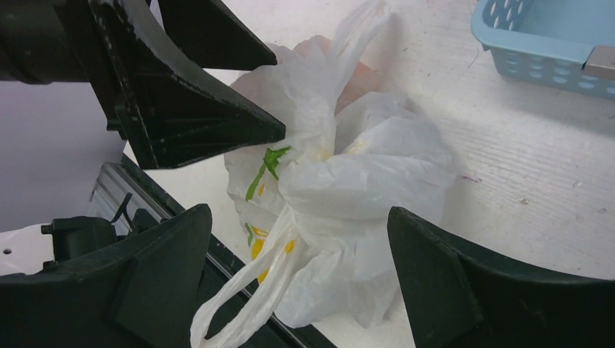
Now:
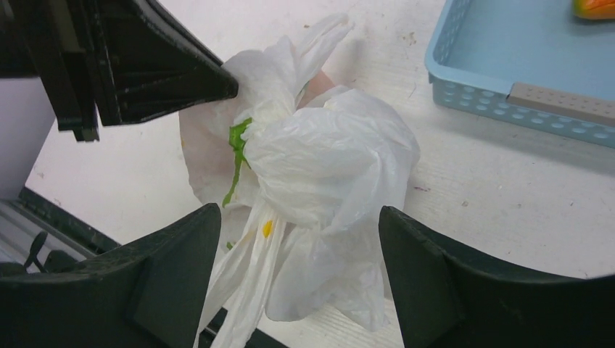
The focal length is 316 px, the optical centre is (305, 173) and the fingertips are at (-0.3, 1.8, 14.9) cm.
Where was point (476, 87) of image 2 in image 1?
[543, 55]
